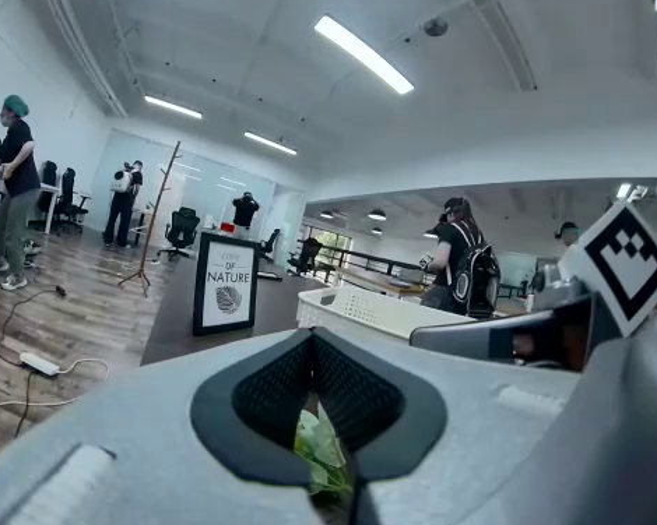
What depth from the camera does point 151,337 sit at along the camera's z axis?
303 mm

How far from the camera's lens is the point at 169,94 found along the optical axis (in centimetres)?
303.6

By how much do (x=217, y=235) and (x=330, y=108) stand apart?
4165mm

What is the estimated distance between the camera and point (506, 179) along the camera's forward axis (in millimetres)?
2030

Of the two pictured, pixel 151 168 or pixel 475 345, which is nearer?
pixel 475 345

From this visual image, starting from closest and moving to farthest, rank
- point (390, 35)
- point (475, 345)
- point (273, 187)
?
1. point (475, 345)
2. point (390, 35)
3. point (273, 187)

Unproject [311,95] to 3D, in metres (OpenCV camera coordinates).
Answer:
(-0.286, -3.033, 3.118)

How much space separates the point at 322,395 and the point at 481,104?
3.75 metres

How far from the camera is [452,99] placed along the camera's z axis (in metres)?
2.45

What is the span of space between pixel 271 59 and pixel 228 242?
149.17 inches

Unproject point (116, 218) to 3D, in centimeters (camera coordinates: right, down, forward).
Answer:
(-380.5, -62.9, 273.2)

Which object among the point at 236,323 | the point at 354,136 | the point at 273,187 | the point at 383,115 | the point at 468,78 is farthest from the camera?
the point at 273,187

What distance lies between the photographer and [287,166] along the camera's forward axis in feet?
16.43

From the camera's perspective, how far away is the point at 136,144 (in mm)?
3129

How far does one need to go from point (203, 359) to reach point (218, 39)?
4.27 metres

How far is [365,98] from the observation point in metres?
2.95

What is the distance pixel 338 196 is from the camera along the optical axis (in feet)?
14.95

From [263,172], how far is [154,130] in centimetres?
282.8

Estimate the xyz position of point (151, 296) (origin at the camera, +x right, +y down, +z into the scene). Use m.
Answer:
(-1.899, 0.447, 1.903)

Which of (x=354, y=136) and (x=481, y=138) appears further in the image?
(x=354, y=136)

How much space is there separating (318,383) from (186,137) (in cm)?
562.7

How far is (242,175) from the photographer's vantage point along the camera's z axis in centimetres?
454.7

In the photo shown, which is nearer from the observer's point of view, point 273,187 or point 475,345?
point 475,345
